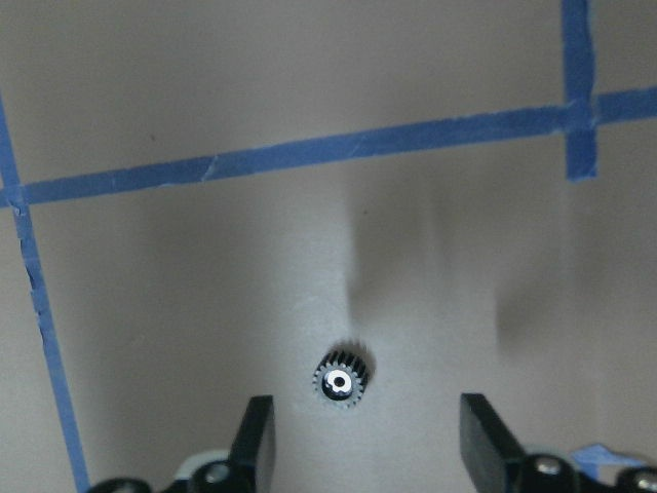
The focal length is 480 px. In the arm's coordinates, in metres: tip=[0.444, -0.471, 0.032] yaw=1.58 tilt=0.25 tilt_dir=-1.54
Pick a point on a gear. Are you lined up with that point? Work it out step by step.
Gear: pixel (341, 374)
Spot straight below the gripper: (382, 375)
Offset right in the picture ~ -0.016 m
Offset up in the picture ~ 0.000 m
Picture right, in the arm's axes = (cos(yaw), sin(yaw)) = (cos(1.58), sin(1.58)) = (-0.009, 1.000)
Picture up, in the arm's axes = (-sin(yaw), cos(yaw)) = (-1.000, -0.009)
Move = offset right * picture right + offset up * picture up = -0.016 * (-0.009, 1.000) + 0.000 * (-1.000, -0.009) = (0.000, -0.016) m
Goal = tip + move = (0.444, -0.471) + (0.000, -0.016) = (0.444, -0.487) m
Length of the move = sqrt(0.000**2 + (-0.016)**2) = 0.016 m
Lined up (within 0.02 m)? 0.016 < 0.02, so yes
